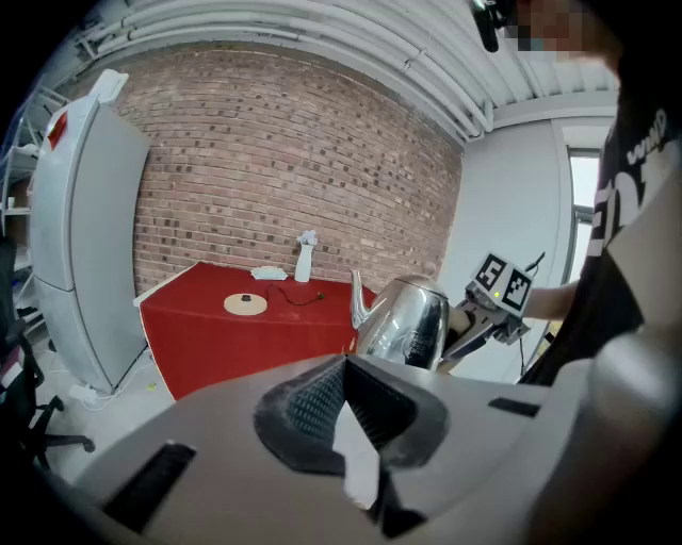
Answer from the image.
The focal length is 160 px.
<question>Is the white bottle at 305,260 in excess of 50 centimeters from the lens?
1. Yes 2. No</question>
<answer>1</answer>
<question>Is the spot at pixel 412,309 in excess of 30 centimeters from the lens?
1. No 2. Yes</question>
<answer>1</answer>
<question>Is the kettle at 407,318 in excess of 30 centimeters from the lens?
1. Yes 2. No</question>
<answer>2</answer>
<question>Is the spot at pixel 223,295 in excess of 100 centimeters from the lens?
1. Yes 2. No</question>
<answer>2</answer>
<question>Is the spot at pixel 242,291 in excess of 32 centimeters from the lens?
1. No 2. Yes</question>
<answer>2</answer>
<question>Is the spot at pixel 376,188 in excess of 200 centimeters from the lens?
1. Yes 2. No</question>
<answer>2</answer>
